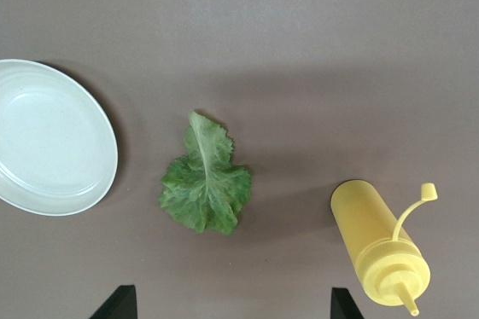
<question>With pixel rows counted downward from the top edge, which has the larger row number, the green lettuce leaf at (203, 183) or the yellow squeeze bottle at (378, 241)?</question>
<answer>the yellow squeeze bottle</answer>
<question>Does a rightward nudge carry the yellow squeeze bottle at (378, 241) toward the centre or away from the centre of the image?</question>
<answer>away from the centre</answer>
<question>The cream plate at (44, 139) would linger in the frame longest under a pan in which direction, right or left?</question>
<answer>left</answer>
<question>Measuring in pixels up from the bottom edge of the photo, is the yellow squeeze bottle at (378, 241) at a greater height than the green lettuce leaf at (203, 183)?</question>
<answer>no</answer>
